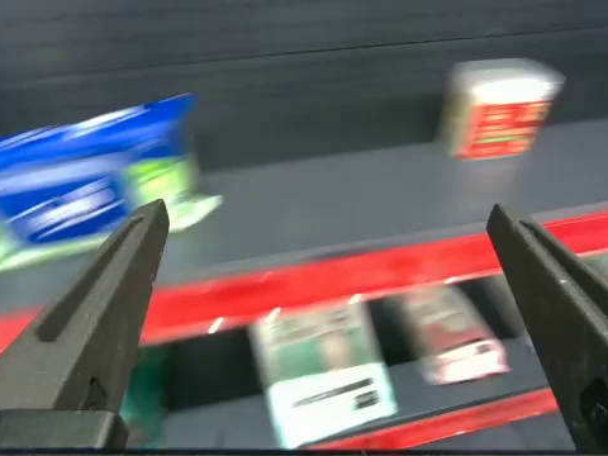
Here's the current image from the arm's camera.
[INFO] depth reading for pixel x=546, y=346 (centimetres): 10.2
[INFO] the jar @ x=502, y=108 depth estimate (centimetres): 40.1
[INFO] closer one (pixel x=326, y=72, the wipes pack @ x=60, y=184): wipes pack @ x=60, y=184
